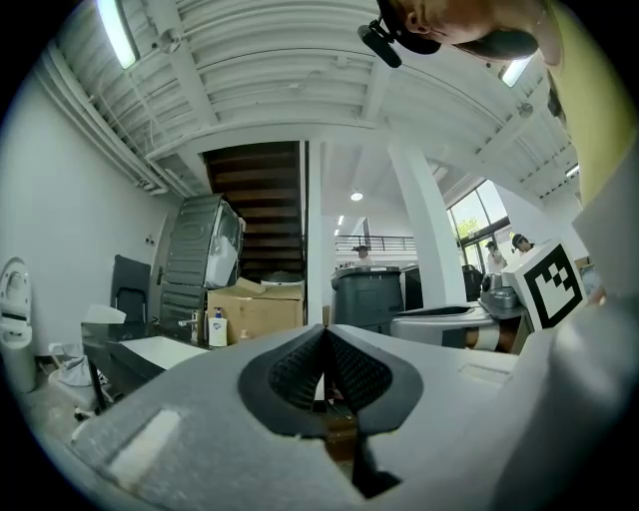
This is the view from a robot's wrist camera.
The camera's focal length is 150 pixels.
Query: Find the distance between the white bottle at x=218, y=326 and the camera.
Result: 24.1in.
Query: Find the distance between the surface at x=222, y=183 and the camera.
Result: 65.9in.
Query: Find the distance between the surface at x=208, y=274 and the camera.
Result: 39.5in.
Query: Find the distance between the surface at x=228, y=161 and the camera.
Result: 59.6in.
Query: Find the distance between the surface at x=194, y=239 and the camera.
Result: 40.8in.
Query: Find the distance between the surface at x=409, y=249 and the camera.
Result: 267.0in.
